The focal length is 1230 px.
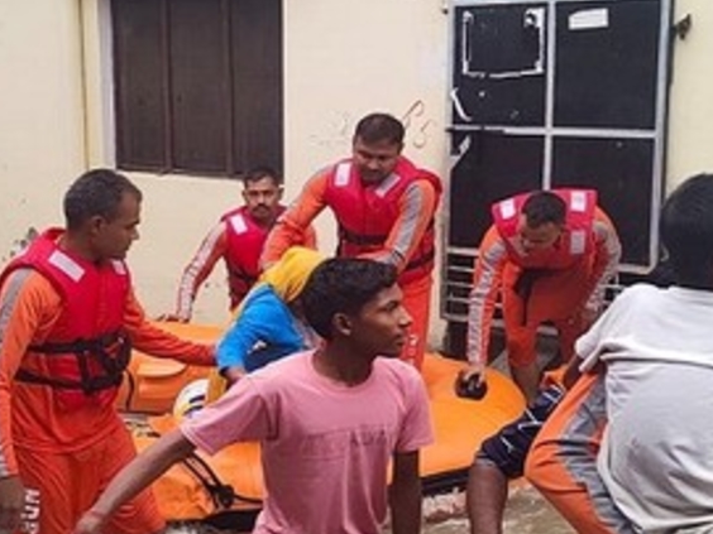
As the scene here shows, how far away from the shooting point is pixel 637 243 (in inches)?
234

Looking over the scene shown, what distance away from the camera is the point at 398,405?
274cm

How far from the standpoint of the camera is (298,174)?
734 centimetres

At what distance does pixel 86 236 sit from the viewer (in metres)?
3.54

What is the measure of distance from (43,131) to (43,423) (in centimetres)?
546

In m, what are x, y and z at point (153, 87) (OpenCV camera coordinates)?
(-1.36, -1.19, 8.16)

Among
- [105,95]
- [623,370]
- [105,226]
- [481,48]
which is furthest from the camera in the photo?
[105,95]

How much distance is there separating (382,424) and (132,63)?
6.04 meters

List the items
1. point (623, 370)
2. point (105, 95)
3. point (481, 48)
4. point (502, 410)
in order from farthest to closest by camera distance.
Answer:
point (105, 95), point (481, 48), point (502, 410), point (623, 370)

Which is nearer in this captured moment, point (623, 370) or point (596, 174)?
point (623, 370)

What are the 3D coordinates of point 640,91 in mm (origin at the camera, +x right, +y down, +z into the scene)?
(1293, -805, 5810)

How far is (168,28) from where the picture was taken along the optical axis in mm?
7970

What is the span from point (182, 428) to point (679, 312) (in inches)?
42.4

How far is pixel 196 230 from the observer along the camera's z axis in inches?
313

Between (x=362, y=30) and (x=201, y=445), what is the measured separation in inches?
182

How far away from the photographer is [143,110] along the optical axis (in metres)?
8.29

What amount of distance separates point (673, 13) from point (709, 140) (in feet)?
1.96

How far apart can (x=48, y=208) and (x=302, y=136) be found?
2.53 meters

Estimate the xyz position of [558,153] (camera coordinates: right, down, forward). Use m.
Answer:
(0.97, -0.55, 6.12)

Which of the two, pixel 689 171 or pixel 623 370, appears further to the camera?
pixel 689 171

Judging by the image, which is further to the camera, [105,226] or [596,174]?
[596,174]

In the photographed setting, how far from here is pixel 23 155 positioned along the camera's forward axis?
896cm

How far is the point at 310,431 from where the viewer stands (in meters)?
2.62
